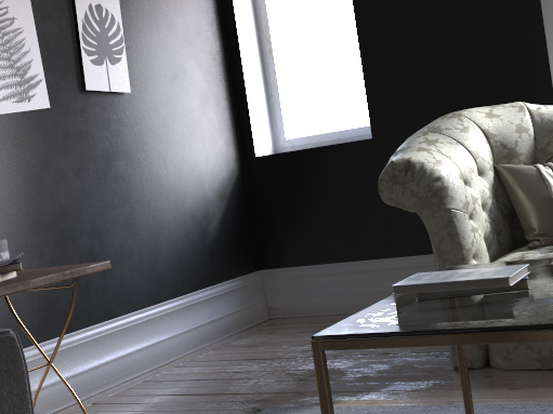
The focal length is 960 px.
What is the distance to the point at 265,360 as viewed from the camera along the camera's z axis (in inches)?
197

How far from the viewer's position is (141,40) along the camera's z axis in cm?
549

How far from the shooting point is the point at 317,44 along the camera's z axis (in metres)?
6.47

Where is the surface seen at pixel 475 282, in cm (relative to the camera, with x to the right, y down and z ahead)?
(49, 19, 241)

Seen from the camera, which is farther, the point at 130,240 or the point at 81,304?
the point at 130,240

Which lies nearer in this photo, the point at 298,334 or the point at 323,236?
the point at 298,334

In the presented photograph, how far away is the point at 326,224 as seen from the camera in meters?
6.20

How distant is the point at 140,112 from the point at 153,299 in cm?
106

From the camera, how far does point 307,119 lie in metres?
6.56

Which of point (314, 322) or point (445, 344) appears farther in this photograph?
point (314, 322)

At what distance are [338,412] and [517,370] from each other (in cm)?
84

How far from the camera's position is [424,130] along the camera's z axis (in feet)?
15.2

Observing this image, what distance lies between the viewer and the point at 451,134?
4.56 metres

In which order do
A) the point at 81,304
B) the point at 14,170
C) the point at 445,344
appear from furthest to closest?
1. the point at 81,304
2. the point at 14,170
3. the point at 445,344

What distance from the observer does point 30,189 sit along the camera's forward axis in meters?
4.50

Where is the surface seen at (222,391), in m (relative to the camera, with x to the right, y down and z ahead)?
(-0.25, 0.84, 4.38)

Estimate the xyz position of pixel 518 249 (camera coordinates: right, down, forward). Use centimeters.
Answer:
(110, 19, 445)

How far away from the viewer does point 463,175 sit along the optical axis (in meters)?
4.36

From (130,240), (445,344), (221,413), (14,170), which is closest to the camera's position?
(445,344)

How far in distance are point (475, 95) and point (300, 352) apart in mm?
1874

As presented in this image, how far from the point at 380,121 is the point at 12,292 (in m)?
3.29

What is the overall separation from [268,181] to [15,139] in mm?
2241

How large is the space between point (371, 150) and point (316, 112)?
668 millimetres
